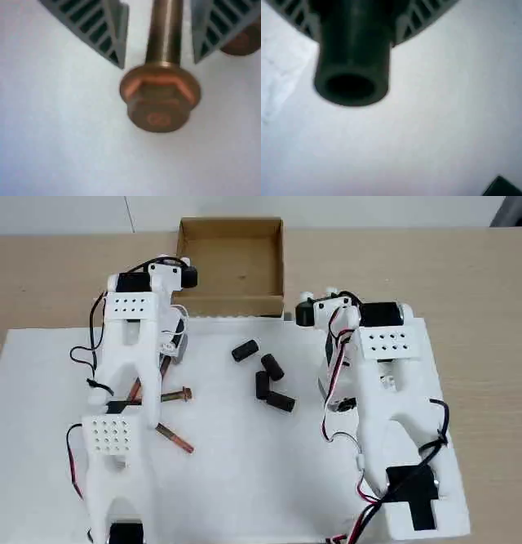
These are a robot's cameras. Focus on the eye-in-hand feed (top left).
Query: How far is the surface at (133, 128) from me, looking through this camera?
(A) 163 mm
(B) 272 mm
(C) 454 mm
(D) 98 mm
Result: (A)
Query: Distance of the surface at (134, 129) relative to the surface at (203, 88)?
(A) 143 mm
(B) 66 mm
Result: (B)
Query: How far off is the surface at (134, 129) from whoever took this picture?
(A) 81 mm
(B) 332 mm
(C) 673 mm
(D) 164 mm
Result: (D)
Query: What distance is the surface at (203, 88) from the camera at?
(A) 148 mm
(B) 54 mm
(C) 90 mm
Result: (A)
